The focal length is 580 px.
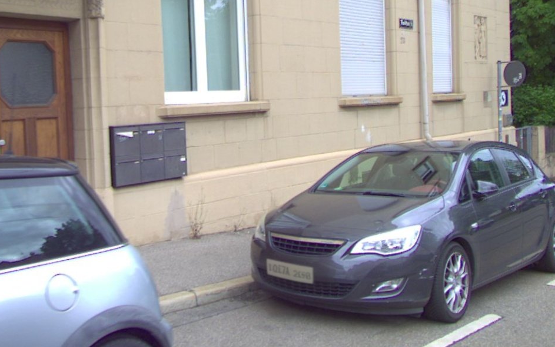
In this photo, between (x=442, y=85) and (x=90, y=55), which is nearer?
(x=90, y=55)

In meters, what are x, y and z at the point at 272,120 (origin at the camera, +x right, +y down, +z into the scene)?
(-0.09, -0.76, 8.84)

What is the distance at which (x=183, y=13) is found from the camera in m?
8.00

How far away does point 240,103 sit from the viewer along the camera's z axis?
8.11 m

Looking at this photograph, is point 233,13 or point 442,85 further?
point 442,85

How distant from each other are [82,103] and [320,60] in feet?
15.0

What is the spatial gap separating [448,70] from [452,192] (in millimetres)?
8254

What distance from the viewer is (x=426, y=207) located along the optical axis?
5.10 m

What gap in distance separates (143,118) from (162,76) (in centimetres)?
102

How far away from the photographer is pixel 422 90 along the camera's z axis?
12527 millimetres

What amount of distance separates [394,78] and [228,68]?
418cm

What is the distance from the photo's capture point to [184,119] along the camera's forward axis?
23.6ft

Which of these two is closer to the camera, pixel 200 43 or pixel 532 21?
pixel 200 43

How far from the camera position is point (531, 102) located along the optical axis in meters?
19.3

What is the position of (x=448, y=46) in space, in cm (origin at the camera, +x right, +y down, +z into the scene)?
(351, -259, 1312)

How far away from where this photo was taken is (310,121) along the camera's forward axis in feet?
31.4

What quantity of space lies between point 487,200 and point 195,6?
4.30m

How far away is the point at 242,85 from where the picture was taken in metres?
8.68

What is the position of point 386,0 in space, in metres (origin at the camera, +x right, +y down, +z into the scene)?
(2.05, -3.20, 11.67)

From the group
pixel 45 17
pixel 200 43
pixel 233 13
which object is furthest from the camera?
pixel 233 13

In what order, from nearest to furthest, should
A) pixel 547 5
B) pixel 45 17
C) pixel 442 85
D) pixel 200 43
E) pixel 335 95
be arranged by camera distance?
pixel 45 17 → pixel 200 43 → pixel 335 95 → pixel 442 85 → pixel 547 5

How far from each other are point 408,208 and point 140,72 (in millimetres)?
3451

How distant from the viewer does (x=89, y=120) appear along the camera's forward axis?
20.5 ft
